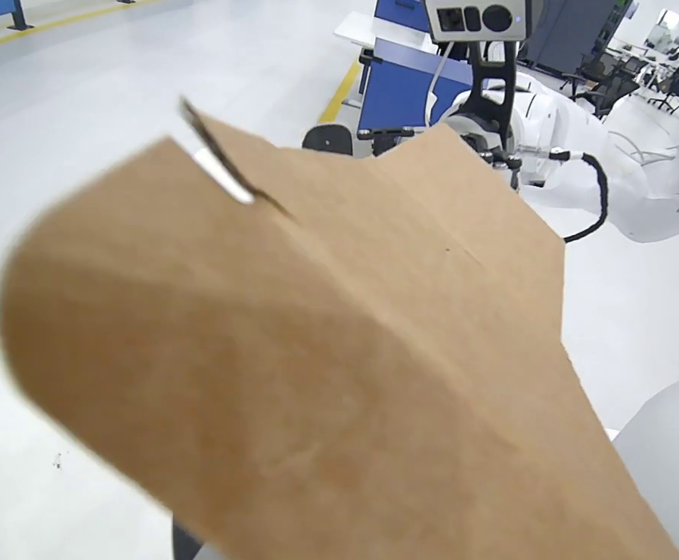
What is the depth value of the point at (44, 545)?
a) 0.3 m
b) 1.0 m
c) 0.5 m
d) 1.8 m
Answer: a
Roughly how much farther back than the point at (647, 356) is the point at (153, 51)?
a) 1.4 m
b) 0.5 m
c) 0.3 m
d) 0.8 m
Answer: a
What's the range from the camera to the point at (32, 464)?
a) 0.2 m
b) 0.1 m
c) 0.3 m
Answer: c
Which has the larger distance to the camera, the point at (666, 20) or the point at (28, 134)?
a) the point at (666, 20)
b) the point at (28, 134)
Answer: a
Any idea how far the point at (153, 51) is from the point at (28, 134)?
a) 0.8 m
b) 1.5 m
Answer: b
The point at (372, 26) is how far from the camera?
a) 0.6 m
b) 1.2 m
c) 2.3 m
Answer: c
